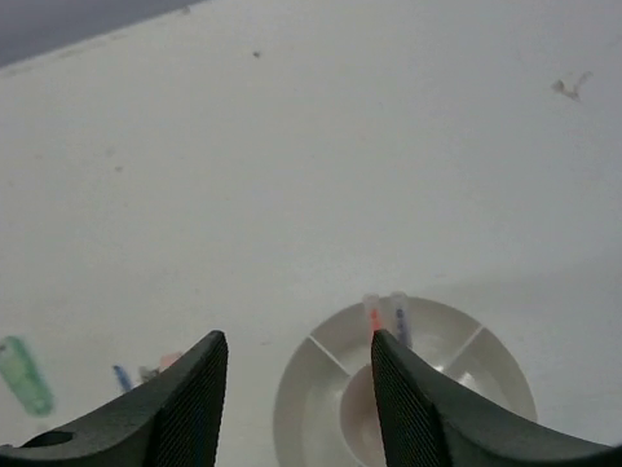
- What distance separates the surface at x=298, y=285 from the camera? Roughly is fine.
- Roughly 430 mm
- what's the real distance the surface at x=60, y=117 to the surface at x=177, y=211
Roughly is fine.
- Roughly 214 mm
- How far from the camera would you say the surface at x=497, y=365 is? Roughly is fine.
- Roughly 294 mm
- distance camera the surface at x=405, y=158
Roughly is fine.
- Roughly 464 mm
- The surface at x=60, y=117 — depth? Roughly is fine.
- Roughly 581 mm
